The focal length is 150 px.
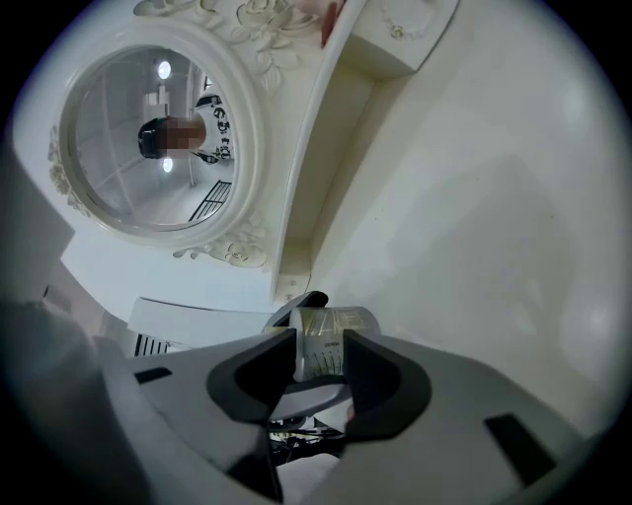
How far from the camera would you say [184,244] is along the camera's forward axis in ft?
1.096

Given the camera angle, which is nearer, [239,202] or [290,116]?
[290,116]

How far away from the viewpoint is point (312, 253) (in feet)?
1.201

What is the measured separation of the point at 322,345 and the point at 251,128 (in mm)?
294

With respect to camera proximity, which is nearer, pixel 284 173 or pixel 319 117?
pixel 319 117

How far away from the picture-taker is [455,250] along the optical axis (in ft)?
0.255

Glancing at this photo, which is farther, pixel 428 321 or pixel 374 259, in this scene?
pixel 374 259

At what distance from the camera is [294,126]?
19.7 centimetres

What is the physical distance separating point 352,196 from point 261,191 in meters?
0.184

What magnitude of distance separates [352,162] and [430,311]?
22.5 centimetres

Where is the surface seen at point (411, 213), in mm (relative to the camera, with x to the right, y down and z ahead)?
(81, -34, 114)

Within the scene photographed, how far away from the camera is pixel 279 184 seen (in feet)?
0.917

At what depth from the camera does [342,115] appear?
0.187m

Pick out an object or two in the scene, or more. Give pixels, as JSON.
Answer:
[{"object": "ribbed cap", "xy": [325, 333]}]

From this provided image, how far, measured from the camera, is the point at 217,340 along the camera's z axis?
762 millimetres

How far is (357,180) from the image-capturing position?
19.4 centimetres

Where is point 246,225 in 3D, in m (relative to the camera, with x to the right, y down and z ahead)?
(-0.173, -0.069, 0.340)

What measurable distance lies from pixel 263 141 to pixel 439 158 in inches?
9.61
